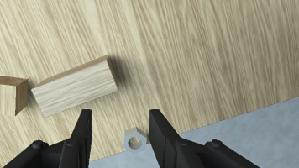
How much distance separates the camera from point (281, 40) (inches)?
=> ~16.3 inches.
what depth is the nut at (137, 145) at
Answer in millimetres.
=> ~409 millimetres.
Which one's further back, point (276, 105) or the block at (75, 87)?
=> Point (276, 105).
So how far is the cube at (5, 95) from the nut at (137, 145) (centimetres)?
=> ~23.9 centimetres.
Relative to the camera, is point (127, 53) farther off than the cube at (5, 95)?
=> Yep.
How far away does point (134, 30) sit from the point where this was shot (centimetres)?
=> ~36.7 centimetres.
